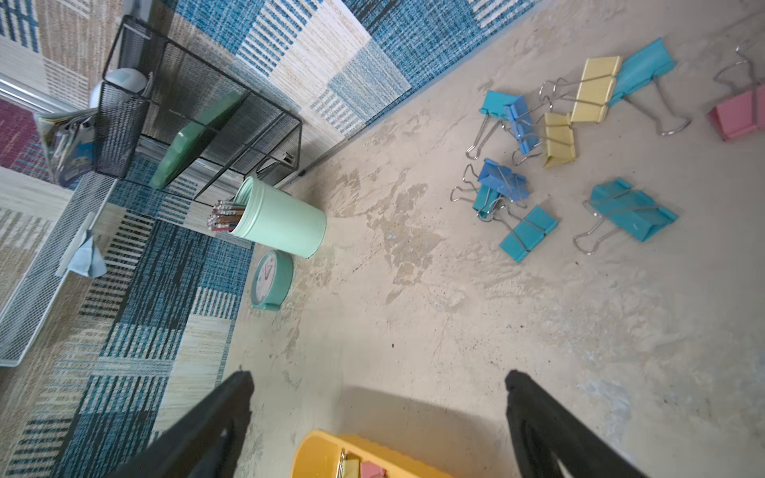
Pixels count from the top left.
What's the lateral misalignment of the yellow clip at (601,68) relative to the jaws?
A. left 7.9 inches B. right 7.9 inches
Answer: B. right 7.9 inches
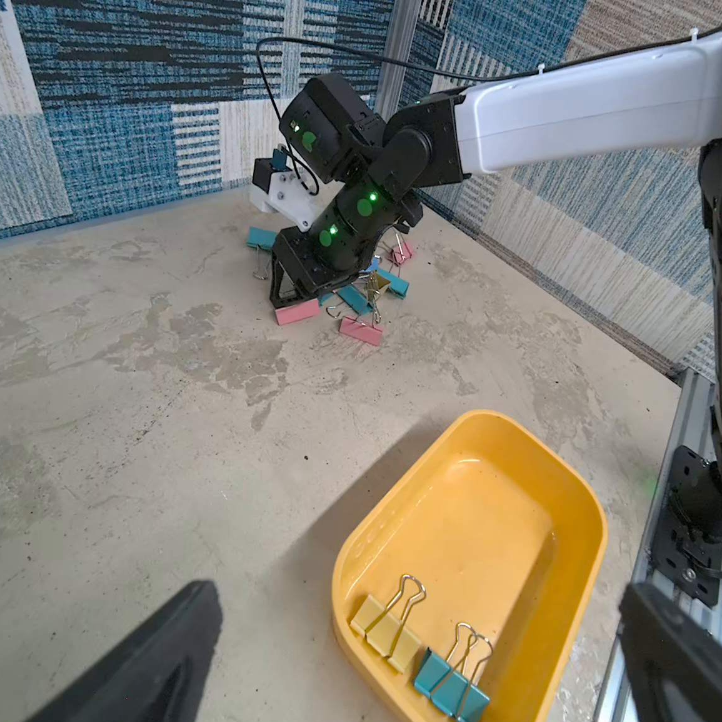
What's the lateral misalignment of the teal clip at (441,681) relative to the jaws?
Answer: Right 0.5 inches.
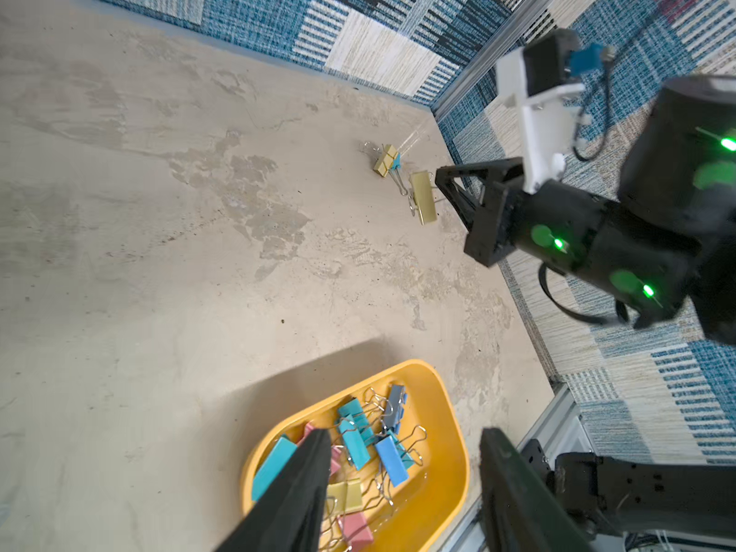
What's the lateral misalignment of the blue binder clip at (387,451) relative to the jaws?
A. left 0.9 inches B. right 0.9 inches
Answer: A. left 0.9 inches
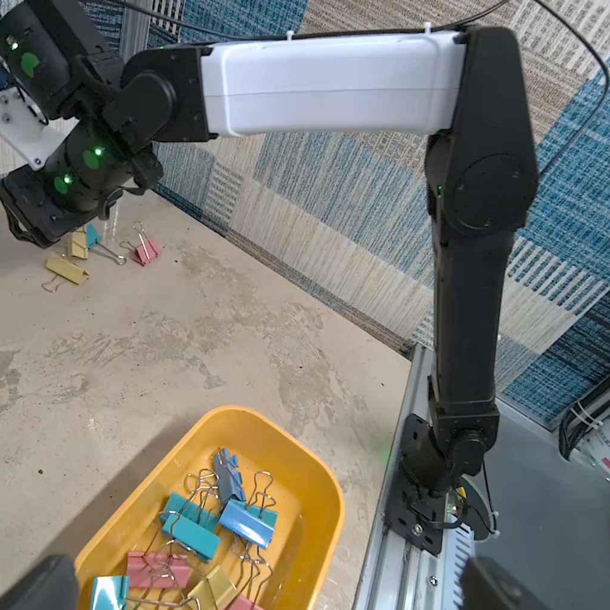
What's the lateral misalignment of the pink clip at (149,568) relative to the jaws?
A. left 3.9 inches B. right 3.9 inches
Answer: A. left 3.9 inches
